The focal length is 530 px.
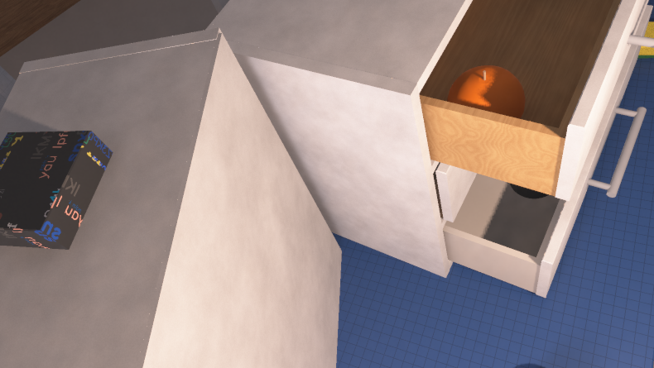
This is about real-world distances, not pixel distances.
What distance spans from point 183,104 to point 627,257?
58.6 cm

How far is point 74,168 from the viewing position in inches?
14.34

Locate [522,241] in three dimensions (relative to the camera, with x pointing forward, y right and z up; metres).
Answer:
(0.712, 0.262, -0.077)

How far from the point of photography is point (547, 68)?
552 millimetres

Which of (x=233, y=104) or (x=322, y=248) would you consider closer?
(x=233, y=104)

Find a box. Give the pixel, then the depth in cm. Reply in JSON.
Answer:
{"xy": [36, 189], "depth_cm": 36.0}

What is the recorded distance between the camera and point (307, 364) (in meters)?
0.587

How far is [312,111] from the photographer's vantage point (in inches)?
20.73

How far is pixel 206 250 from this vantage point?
386 mm

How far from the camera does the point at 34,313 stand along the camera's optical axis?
1.116 ft

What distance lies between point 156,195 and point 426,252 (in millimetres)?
411

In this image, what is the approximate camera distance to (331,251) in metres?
0.734

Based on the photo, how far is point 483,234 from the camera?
732mm

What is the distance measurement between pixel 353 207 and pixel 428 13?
286 millimetres

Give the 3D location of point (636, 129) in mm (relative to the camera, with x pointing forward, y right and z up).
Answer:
(694, 403, 71)

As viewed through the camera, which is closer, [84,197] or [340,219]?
[84,197]

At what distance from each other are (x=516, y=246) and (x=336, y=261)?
0.245m
